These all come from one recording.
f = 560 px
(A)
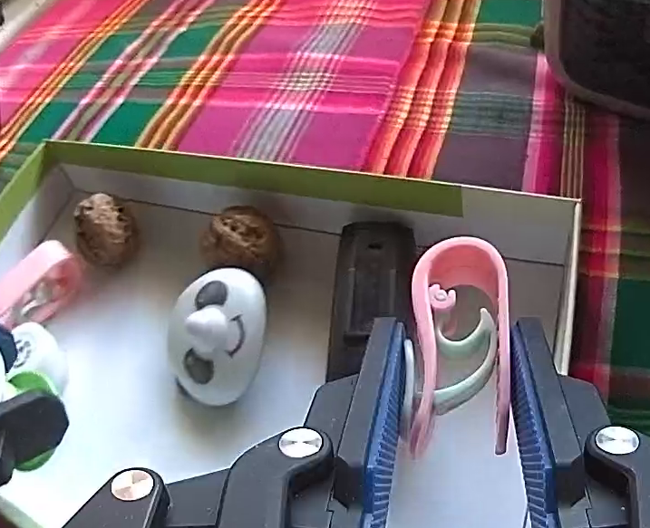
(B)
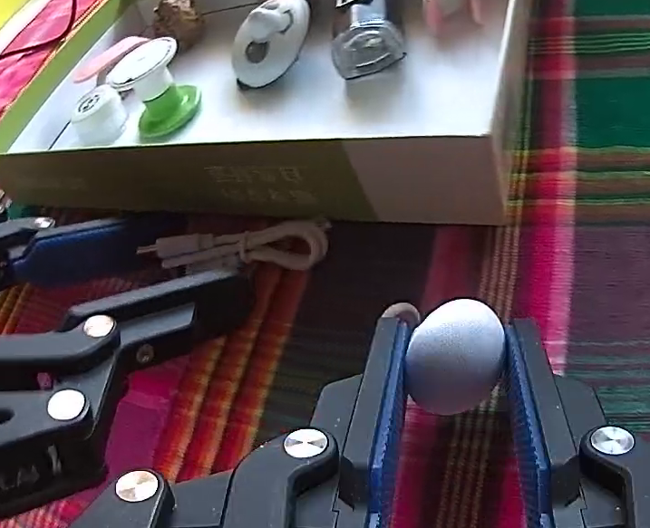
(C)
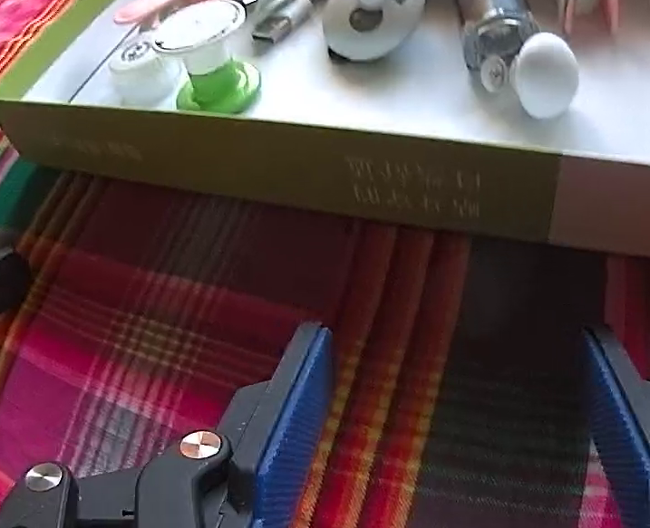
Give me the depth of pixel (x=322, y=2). 8.7 inches.
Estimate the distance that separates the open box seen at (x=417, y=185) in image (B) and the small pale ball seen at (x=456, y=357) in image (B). 2.1 inches.
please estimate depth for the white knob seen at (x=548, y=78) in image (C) 5.7 inches.
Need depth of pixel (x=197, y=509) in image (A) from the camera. 3.0 inches.
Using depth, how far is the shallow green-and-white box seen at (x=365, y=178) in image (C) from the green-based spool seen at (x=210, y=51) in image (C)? 3.1 inches.
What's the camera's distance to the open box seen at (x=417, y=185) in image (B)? 5.7 inches.
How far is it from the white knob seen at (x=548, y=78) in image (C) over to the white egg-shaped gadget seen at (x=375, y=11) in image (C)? 2.7 inches.
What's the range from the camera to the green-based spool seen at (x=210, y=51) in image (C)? 6.8 inches.
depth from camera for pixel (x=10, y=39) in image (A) 17.6 inches.
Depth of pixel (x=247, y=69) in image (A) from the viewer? 11.6 inches.
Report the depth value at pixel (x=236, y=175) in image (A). 8.1 inches.
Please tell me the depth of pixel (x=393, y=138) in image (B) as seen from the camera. 5.2 inches.
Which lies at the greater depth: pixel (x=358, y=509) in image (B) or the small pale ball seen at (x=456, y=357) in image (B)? The small pale ball seen at (x=456, y=357) in image (B).
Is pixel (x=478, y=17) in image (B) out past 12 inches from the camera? Nope.
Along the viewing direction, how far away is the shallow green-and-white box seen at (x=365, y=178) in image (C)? 5.4 inches.
